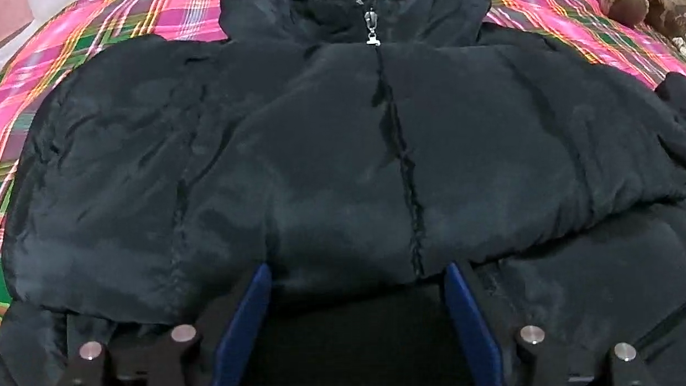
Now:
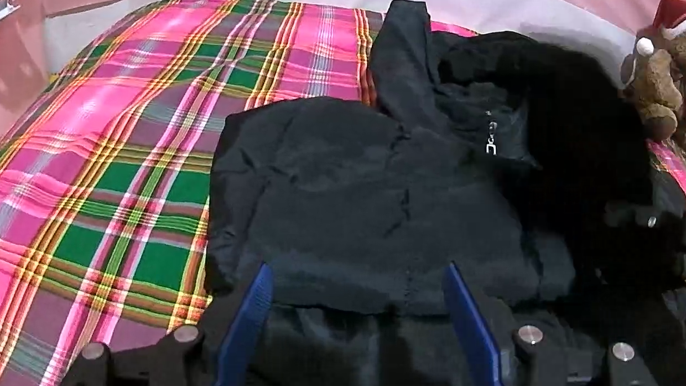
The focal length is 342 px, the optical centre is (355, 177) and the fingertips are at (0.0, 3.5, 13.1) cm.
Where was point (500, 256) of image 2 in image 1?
[321, 190]
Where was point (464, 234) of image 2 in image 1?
[265, 169]
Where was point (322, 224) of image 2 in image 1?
[82, 201]
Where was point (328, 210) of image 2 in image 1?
[92, 181]
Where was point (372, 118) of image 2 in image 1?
[164, 50]
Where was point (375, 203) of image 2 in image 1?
[142, 157]
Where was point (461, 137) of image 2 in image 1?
[326, 43]
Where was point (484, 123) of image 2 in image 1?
[357, 16]
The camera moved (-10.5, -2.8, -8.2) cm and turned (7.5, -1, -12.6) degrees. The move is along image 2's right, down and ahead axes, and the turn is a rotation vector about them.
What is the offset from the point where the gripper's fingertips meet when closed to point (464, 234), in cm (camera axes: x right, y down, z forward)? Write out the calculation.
Match in image 1: (265, 169)
Lens distortion: small
Without the rotation = (265, 169) rotated by (-7.5, 1, 12.6) degrees = (270, 195)
Shift in x = 270 − 464 = -194 px
Pixels from centre = 270 − 355 = -85 px
Depth = (focal length × move right − pixels from centre × move ahead) ÷ shift = (342 × (-10.5) − (-85) × (-8.2)) ÷ (-194) = (-3591 − 697) ÷ (-194) = -4288 ÷ (-194) = 22.1 cm
Right of the camera ≈ 7.4 cm
Down from the camera ≈ 3.8 cm
From the fingertips = (right, down, depth) − fingertips = (7.4, 3.8, 22.1) − (0.0, 3.5, 13.1) = (7.4, 0.3, 9.0) cm
Between the fingers? no
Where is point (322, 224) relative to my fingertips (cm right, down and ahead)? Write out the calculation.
Match in image 1: (82, 201)
Lens distortion: too large to triangulate
Estimated depth ≈ 20.4 cm
Right of the camera = (x − centre x) × depth ÷ focal length = (322 − 355) × 20.4 ÷ 342 = -2.0 cm
Down from the camera = (y − centre y) × depth ÷ focal length = (224 − 177) × 20.4 ÷ 342 = 2.8 cm
From the fingertips = (right, down, depth) − fingertips = (-2.0, 2.8, 20.4) − (0.0, 3.5, 13.1) = (-2.0, -0.7, 7.3) cm
Between the fingers? no
